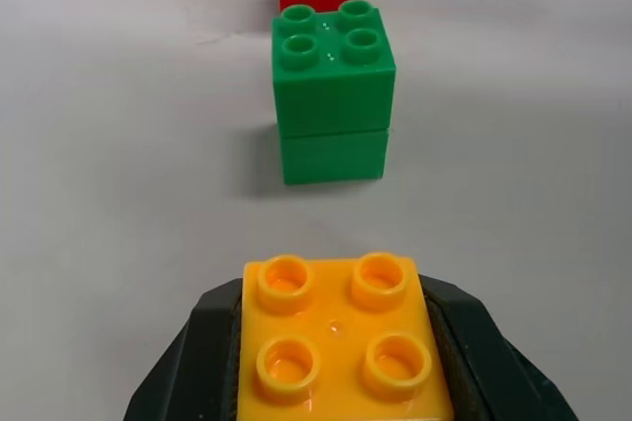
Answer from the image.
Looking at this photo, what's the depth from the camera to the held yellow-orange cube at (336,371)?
Around 7.1 centimeters

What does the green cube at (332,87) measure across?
Around 2.9 centimeters

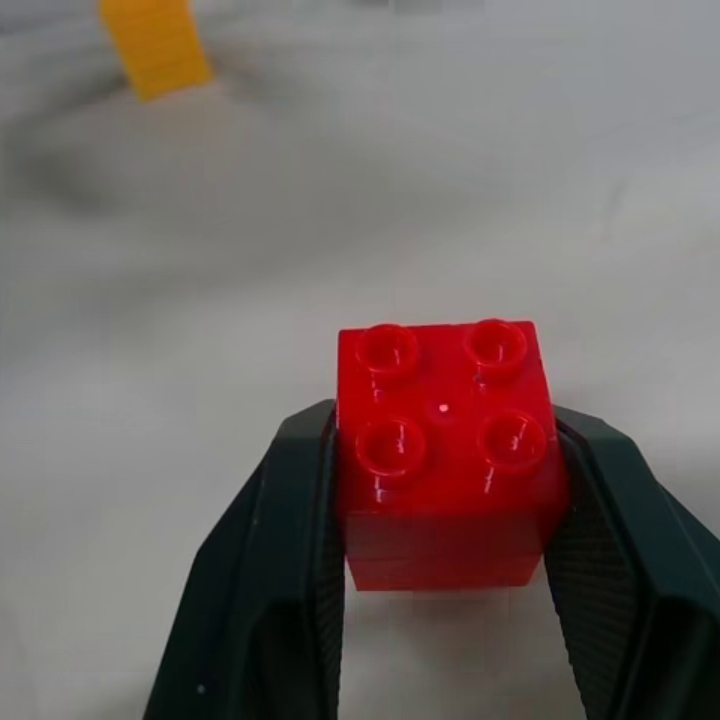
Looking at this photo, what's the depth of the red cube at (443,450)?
Around 7.7 centimeters

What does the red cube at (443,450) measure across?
Around 2.9 centimeters

